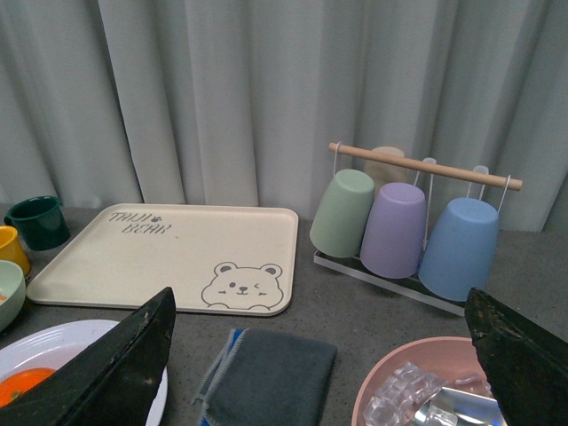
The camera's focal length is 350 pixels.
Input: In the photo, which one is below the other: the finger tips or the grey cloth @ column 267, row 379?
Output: The grey cloth @ column 267, row 379.
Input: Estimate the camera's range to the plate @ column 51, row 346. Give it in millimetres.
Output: ~414 mm.
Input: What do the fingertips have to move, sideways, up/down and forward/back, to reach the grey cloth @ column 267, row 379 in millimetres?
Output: Left by 26 mm, then down by 263 mm, then forward by 159 mm.
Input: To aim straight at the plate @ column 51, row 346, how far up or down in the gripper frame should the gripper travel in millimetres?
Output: Down by 270 mm.
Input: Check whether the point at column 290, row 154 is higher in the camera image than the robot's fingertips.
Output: Yes.
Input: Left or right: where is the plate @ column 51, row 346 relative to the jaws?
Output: Left.
